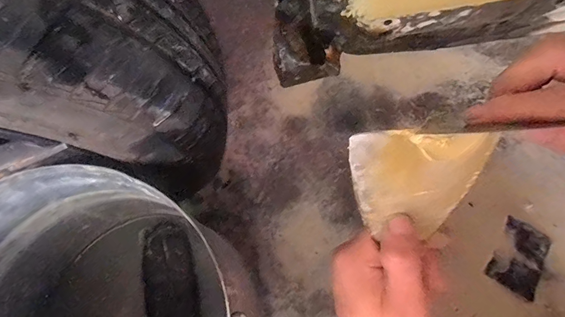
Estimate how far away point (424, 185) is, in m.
0.217
